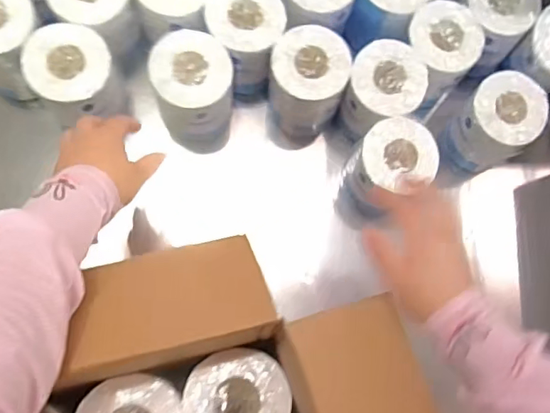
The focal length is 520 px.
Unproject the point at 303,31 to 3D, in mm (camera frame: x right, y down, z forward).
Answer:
(36, -213, 690)

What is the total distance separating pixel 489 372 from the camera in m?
0.37

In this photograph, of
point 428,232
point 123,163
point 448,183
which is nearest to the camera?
point 428,232

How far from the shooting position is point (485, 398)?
371mm

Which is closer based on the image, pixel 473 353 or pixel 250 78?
pixel 473 353

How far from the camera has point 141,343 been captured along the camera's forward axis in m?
0.38

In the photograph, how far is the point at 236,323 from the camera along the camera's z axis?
1.261 feet

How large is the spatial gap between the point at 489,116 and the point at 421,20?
6.07 inches

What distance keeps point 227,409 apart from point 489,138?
0.49 m

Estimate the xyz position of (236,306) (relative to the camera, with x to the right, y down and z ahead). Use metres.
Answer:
(-0.030, 0.079, 0.394)

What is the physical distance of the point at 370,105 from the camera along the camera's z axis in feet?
2.19

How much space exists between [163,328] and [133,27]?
49.3cm

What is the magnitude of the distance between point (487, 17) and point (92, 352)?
658 millimetres

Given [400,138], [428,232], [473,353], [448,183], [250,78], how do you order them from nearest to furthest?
[473,353] → [428,232] → [400,138] → [250,78] → [448,183]

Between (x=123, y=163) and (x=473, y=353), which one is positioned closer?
(x=473, y=353)

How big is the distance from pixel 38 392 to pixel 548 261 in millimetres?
754

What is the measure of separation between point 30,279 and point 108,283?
7.4 cm

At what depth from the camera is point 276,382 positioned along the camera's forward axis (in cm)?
46.1

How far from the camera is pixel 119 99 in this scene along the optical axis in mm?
723

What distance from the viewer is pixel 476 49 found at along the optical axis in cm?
70.8

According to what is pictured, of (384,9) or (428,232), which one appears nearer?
(428,232)

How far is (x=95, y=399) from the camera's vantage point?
1.470 feet

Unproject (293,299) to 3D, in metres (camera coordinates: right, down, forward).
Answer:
(0.034, 0.168, 0.901)
